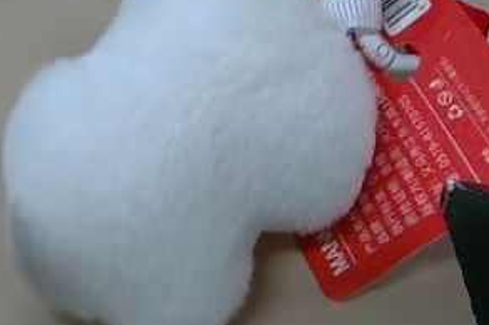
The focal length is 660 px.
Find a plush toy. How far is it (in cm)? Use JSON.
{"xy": [212, 124], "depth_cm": 10.5}
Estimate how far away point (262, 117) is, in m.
0.107
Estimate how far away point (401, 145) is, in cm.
12.1
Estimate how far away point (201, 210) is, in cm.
10.7
